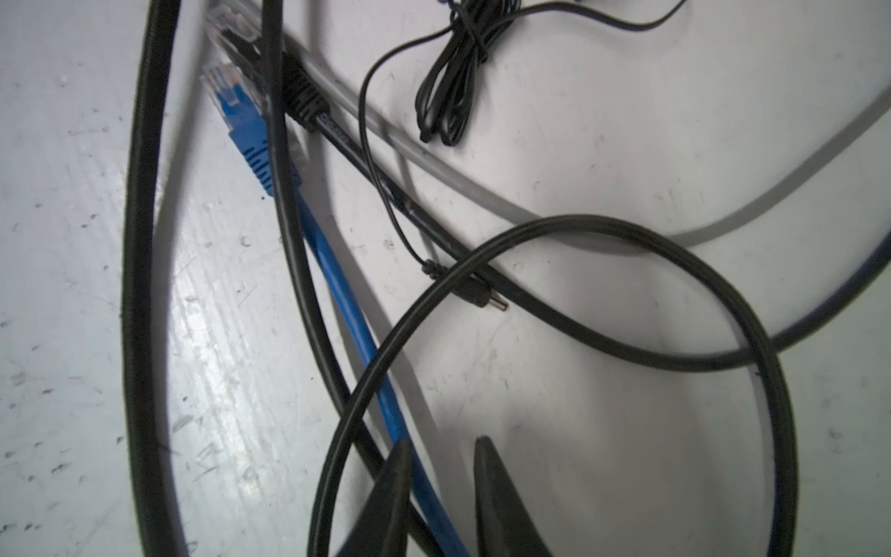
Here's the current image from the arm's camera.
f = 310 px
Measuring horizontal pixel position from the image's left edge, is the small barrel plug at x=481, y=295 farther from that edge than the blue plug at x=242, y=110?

yes

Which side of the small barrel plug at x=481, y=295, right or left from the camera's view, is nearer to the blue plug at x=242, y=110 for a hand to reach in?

left

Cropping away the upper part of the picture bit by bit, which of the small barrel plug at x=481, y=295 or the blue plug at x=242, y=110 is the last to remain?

the small barrel plug

